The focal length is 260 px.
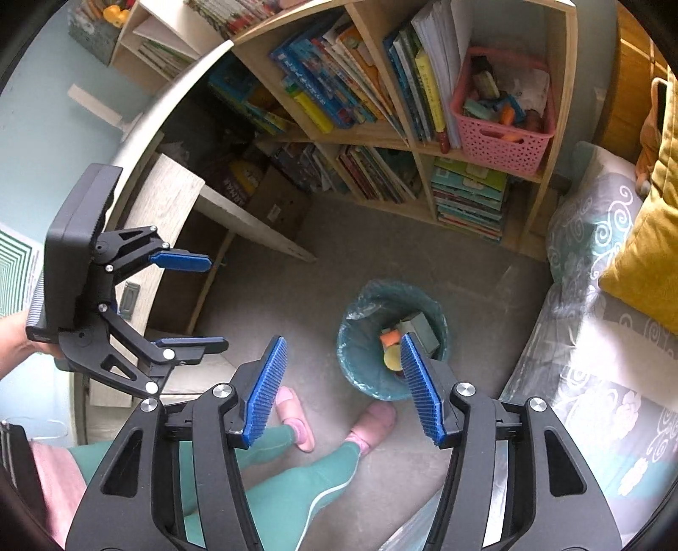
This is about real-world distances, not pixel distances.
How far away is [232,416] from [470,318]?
30.03 inches

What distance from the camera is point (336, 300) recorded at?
35.50 inches

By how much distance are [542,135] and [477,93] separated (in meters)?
0.16

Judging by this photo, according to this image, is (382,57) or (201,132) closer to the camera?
(382,57)

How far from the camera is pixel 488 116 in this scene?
35.6 cm

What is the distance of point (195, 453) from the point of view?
4.8cm

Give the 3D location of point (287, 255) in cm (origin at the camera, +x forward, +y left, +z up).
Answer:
(104.4, 22.2, 8.7)

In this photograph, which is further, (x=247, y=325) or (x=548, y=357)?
(x=247, y=325)

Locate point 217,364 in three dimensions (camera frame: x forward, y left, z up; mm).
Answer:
(934, 508, -357)

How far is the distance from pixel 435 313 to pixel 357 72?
1.648 feet

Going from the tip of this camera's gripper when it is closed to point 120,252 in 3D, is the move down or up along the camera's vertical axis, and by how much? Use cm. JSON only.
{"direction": "up", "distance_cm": 5.8}

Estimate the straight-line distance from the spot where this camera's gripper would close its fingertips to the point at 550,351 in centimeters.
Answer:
41.3

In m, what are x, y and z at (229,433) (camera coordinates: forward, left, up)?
(0.061, 0.033, -0.046)

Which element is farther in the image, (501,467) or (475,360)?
(475,360)

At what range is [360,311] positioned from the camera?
56.7 cm

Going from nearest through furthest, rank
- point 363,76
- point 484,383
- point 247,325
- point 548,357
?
point 548,357, point 363,76, point 484,383, point 247,325

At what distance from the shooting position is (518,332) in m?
0.62

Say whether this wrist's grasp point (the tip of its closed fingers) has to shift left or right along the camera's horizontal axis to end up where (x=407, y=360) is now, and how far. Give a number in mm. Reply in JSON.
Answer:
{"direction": "right", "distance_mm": 27}

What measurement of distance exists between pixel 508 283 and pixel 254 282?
0.97m

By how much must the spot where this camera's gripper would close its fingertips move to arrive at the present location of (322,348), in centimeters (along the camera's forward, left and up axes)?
(74.0, 6.7, -20.8)

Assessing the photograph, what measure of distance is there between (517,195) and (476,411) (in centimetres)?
84.2

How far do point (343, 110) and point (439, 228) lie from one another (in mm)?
486

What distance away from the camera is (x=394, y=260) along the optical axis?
0.85 m

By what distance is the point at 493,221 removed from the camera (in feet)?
2.07

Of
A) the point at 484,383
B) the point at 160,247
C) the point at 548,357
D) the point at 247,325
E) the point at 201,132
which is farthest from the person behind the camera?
the point at 247,325

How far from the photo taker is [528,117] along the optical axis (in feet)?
1.05

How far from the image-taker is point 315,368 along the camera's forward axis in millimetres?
859
